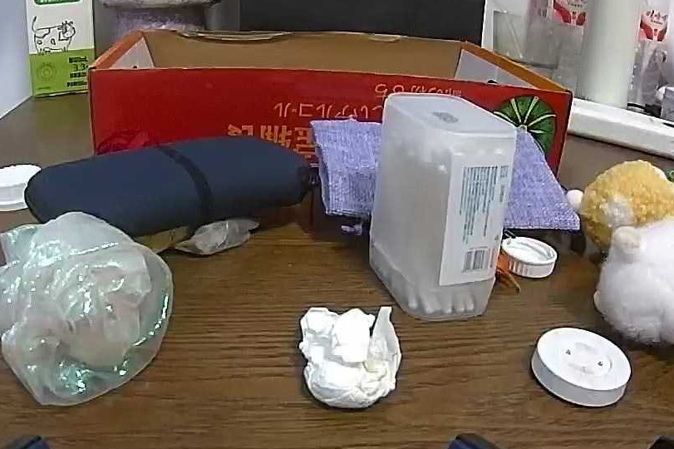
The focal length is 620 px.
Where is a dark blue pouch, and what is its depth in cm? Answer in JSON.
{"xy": [164, 184], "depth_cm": 28.3}
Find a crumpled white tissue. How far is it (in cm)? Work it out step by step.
Pixel: (351, 358)
Endpoints: (350, 310), (351, 409)
Size in pixels = √((351 - 350)² + (409 - 310)²) = 99 px
Actual size ≈ 3.5 cm
Depth = focal length × actual size / size in pixels = 620 × 3.5 / 99 = 21.9 cm
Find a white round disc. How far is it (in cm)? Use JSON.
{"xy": [582, 367], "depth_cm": 21.3}
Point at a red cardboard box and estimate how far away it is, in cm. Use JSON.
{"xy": [322, 96], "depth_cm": 37.8}
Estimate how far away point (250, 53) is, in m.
0.580
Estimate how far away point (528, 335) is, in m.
0.248
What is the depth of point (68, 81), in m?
0.636
